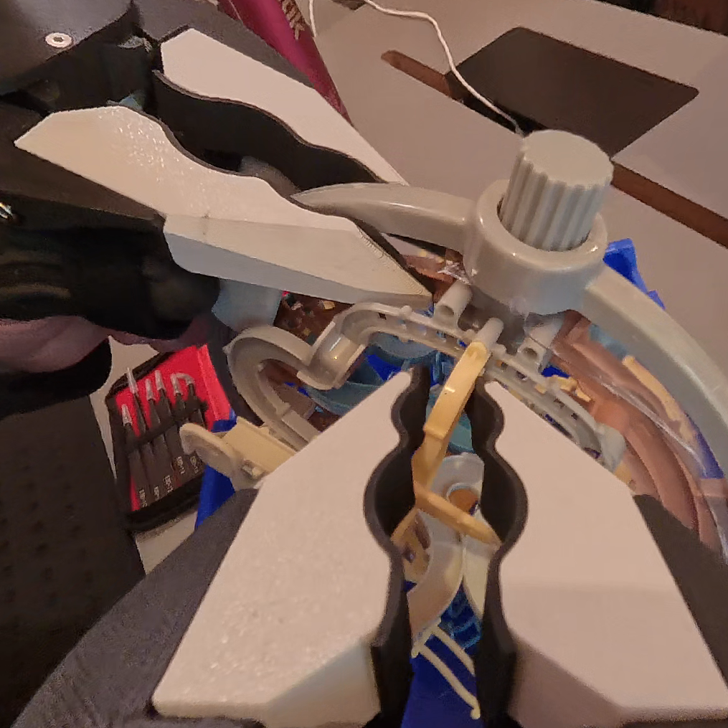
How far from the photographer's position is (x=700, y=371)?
0.400ft

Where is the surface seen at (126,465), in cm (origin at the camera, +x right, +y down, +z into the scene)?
(-16.9, 8.0, 45.3)

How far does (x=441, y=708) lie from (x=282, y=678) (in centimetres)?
22.9

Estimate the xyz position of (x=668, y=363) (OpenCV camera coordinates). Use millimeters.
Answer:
(70, 0, 123)

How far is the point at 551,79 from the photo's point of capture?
1.804 ft

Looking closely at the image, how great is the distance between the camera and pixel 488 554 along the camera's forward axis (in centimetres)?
16.5

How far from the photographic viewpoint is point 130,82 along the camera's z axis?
0.19m

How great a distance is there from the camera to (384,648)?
67 mm

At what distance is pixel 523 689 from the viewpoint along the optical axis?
6.4cm

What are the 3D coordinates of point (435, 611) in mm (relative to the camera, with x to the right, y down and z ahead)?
(23, 74, 163)

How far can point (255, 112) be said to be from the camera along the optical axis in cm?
17.4

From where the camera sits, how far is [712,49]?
480mm

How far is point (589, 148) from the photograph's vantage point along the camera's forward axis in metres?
0.12
